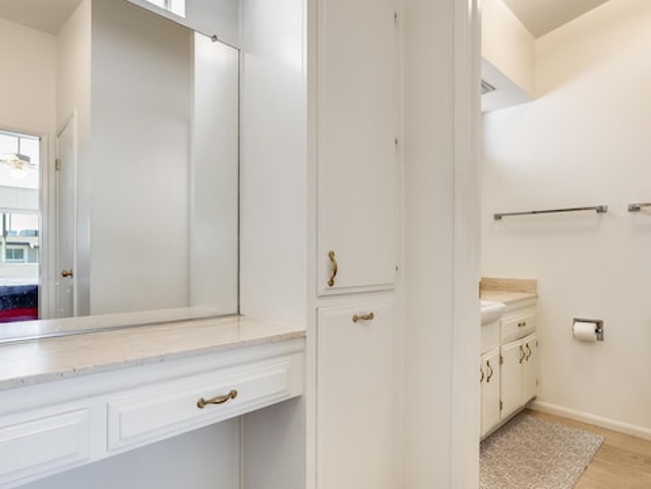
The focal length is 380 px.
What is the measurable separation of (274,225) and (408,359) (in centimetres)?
79

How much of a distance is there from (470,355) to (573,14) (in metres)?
2.38

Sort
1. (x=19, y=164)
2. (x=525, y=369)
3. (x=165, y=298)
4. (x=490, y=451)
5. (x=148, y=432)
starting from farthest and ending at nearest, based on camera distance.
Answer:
(x=525, y=369)
(x=490, y=451)
(x=165, y=298)
(x=19, y=164)
(x=148, y=432)

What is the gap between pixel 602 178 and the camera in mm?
2459

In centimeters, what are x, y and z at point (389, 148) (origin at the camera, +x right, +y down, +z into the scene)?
(25, -38, 156)

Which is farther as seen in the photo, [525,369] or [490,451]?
[525,369]

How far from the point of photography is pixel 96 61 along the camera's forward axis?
4.17 ft

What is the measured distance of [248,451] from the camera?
4.71ft

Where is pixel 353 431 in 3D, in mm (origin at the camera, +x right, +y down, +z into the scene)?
(101, 690, 1384)

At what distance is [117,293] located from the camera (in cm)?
127

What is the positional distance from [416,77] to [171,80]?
3.18 ft

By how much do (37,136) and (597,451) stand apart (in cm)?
296

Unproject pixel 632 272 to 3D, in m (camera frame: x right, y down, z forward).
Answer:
(1.81, 0.17, 2.35)

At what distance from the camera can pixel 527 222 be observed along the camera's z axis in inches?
108

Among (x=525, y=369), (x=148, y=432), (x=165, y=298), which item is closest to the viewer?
(x=148, y=432)

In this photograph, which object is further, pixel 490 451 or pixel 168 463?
pixel 490 451

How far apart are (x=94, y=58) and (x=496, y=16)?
2.18 meters

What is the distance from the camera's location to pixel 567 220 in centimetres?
259

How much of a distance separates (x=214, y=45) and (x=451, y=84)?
3.04 feet

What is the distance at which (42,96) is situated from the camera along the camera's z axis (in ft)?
3.68

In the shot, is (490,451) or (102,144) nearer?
(102,144)

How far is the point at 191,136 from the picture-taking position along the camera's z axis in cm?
147

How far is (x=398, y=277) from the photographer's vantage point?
1584 millimetres
